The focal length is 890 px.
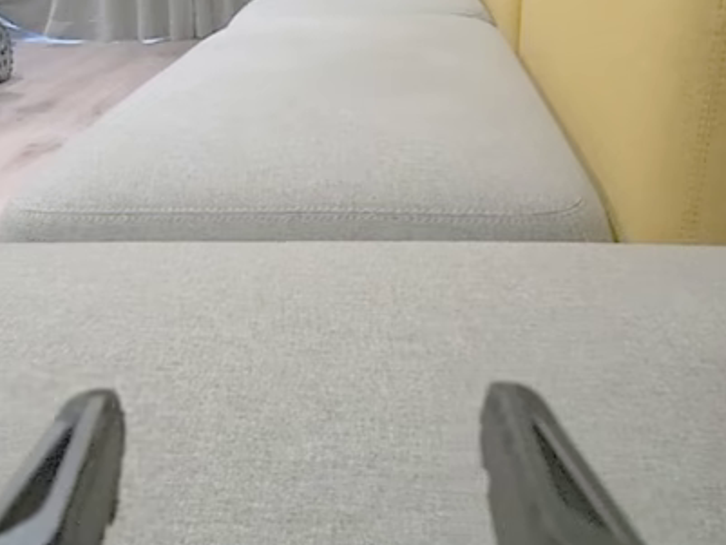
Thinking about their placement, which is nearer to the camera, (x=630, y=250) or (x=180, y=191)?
(x=630, y=250)

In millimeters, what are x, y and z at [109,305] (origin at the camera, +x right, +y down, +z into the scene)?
(-134, 18, 472)

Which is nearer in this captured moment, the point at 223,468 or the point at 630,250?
the point at 223,468

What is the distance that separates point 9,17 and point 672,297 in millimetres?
4008

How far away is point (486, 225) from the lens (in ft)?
2.509

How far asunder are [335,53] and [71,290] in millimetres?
801

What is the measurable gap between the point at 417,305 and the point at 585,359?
3.64 inches

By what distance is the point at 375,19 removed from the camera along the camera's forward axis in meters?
1.549

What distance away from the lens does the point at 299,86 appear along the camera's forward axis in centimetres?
104.6

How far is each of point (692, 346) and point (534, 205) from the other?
1.206 ft

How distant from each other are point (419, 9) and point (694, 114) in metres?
1.072

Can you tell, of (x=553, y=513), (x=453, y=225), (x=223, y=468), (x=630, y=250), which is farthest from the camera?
(x=453, y=225)

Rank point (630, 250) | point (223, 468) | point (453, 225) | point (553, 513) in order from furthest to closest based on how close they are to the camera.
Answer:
point (453, 225), point (630, 250), point (223, 468), point (553, 513)

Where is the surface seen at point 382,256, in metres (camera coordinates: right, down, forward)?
(0.012, -0.009, 0.538)

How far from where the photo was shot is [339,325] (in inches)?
17.58

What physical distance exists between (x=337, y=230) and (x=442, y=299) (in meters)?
0.311

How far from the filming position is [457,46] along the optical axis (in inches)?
51.14

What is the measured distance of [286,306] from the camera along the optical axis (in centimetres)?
46.4

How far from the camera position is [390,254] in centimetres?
54.4

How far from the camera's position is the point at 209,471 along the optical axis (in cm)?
33.9

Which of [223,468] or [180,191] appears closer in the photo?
[223,468]

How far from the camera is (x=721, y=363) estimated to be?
1.362 ft

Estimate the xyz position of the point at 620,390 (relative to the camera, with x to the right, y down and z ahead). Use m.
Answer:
(0.108, 0.050, 0.391)
